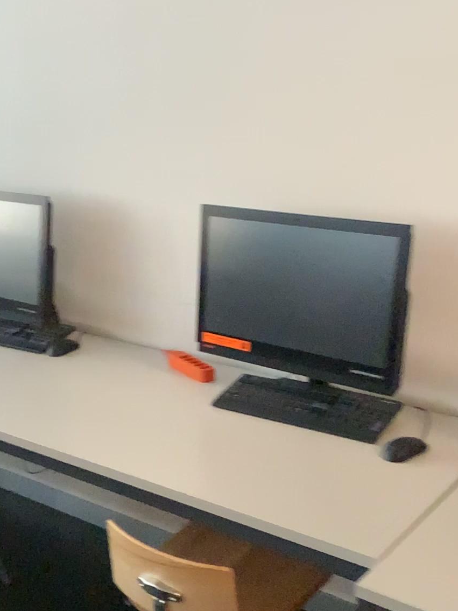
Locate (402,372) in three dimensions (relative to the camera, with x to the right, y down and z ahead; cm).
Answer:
(44, 17, 221)

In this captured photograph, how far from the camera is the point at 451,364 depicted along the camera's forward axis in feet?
7.01

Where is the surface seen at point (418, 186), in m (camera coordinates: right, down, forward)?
(0.45, -0.28, 2.08)

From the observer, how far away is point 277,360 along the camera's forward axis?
2.31 metres

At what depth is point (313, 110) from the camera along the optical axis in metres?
2.19

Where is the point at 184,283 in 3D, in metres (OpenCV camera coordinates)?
(-0.13, -0.06, 2.55)

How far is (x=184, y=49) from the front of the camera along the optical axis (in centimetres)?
237

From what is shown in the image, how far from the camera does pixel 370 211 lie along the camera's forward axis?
2169 millimetres

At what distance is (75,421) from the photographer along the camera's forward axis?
2103mm

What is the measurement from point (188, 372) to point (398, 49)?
0.99 meters

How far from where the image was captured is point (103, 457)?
189cm

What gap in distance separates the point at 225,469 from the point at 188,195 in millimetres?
920

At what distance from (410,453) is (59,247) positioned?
1.42 m

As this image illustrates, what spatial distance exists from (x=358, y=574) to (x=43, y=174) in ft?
5.86

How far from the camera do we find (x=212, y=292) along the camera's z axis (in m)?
2.24

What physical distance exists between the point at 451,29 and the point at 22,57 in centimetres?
139

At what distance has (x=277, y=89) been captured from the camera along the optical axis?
2237 mm
